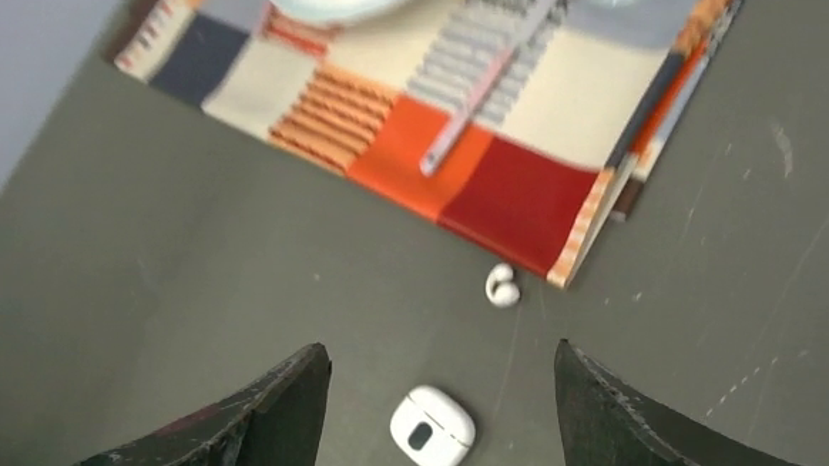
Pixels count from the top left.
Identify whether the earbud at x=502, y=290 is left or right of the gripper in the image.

right

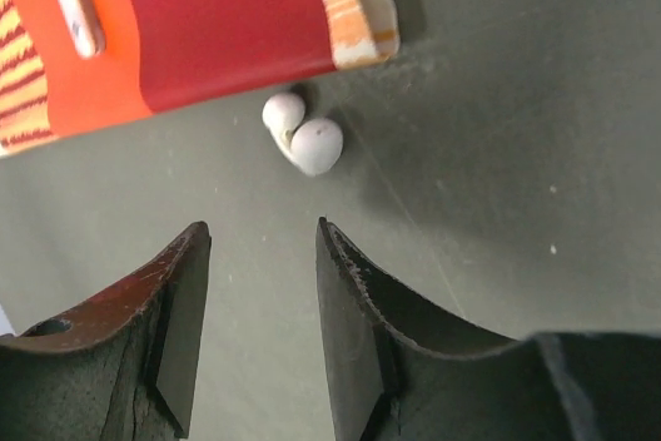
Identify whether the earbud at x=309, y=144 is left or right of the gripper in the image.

right

